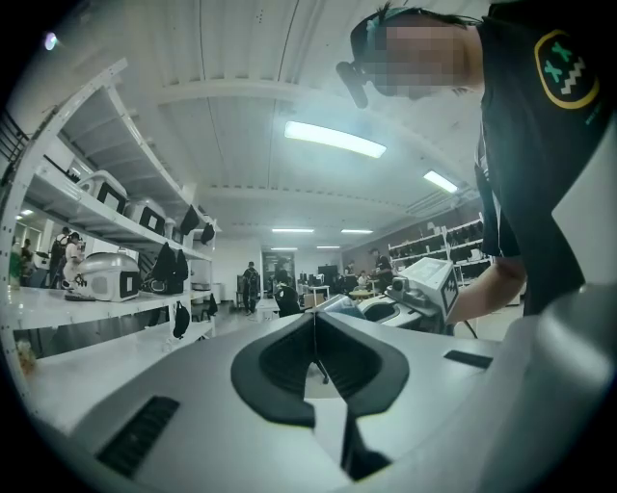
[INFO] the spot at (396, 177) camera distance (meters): 2.5
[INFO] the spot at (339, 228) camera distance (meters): 5.2
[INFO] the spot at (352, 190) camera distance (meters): 2.9
